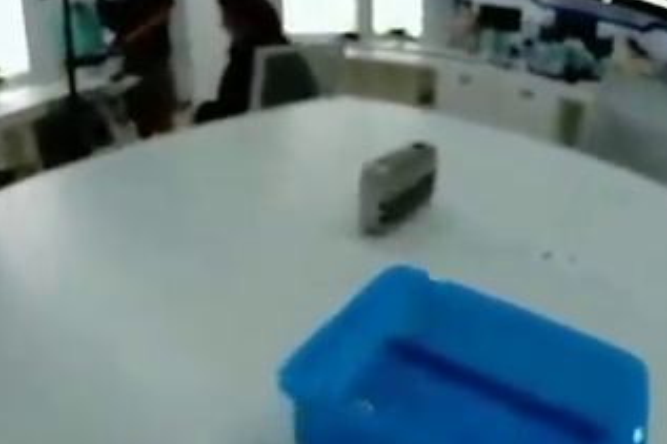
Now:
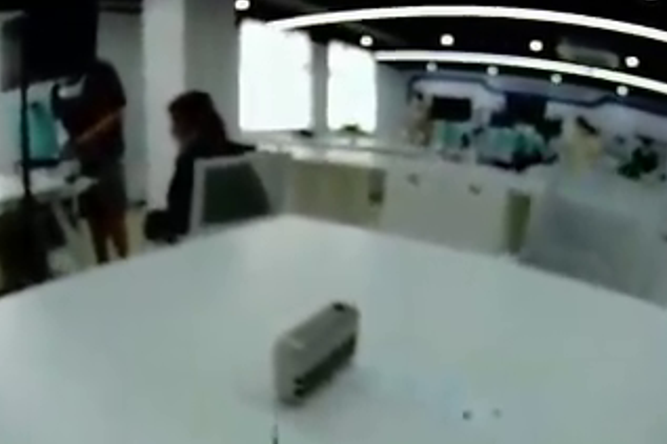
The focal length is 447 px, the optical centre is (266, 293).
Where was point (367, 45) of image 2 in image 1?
out of view
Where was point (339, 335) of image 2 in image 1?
[421, 169]
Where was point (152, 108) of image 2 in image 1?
[195, 11]
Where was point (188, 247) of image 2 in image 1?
[250, 118]
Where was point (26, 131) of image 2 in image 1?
[69, 32]
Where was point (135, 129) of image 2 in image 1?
[180, 31]
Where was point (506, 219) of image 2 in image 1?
[557, 127]
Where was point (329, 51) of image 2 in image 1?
out of view
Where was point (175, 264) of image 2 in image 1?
[237, 132]
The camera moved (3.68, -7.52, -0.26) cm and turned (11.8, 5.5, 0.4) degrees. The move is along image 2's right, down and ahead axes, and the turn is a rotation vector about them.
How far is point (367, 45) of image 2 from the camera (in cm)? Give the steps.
In image 1: out of view, so can't triangulate
Estimated depth ≈ 522.6 cm
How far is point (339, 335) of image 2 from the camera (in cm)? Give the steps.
In image 1: (421, 169)
Lens distortion: too large to triangulate
Estimated depth ≈ 44.7 cm
